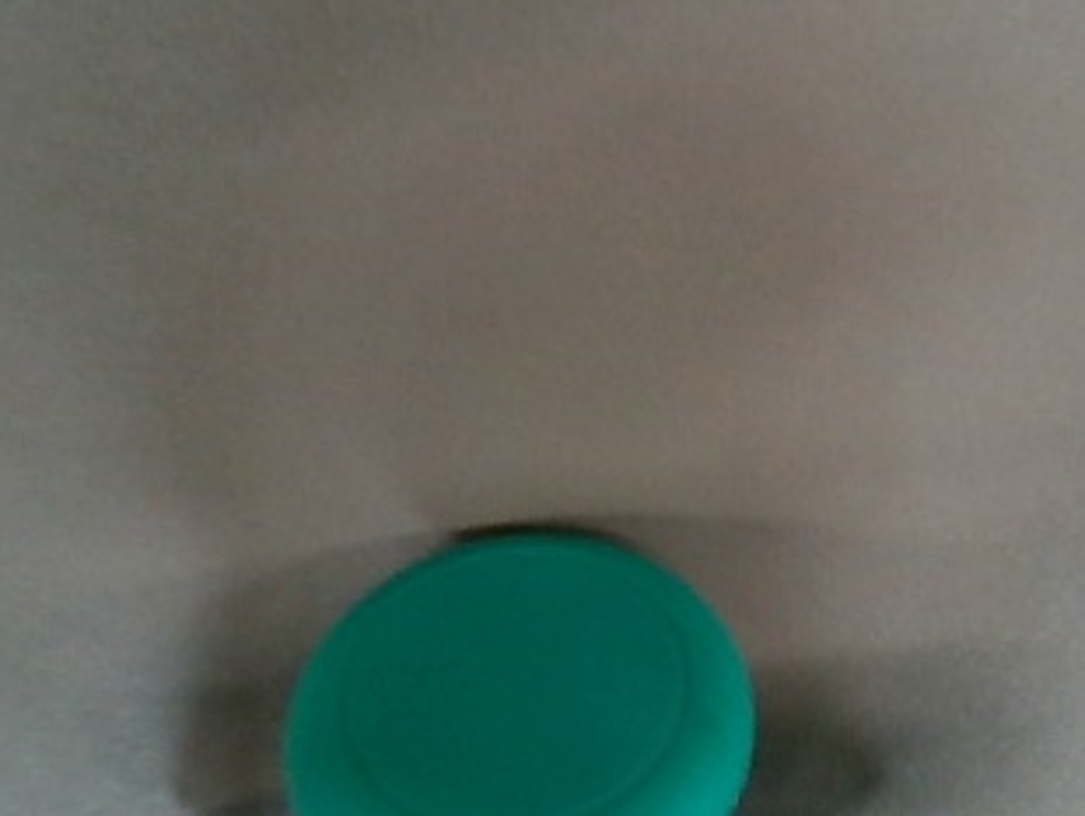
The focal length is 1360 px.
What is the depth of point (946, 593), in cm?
13.1
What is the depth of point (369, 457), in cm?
12.0
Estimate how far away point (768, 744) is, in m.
0.14
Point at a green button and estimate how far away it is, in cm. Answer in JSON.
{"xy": [523, 726], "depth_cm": 11.0}
